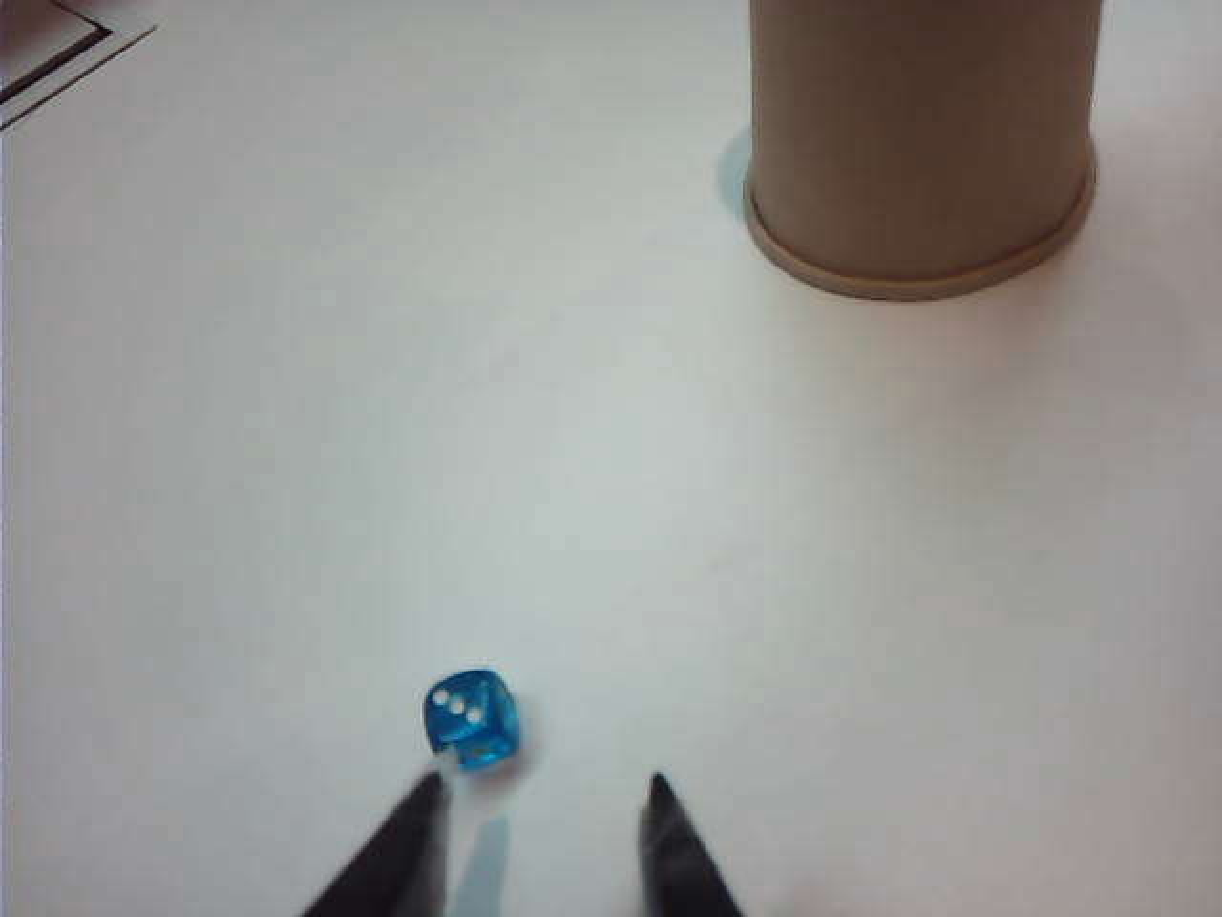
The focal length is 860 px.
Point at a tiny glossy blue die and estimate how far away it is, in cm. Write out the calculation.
Pixel: (472, 719)
Edge pixels: (456, 673), (488, 769)
Size in pixels = √((488 − 456)² + (769 − 673)²) = 101 px
Real size ≈ 1.5 cm
Depth = focal length × real size ÷ size in pixels = 860 × 1.5 ÷ 101 = 12.8 cm
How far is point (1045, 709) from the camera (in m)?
0.12
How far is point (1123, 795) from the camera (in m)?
0.12
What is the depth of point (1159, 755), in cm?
11.8
